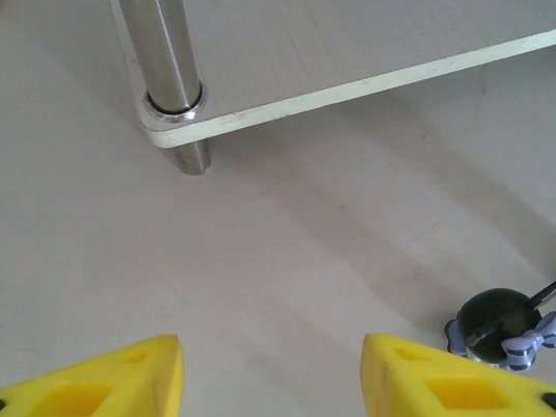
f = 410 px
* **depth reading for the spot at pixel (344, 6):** 9.2 inches
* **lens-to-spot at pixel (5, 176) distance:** 9.9 inches
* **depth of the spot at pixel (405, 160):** 10.7 inches
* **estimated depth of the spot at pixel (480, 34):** 9.1 inches
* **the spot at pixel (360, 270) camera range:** 9.5 inches
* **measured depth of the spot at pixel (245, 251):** 9.5 inches
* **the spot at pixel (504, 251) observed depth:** 9.9 inches
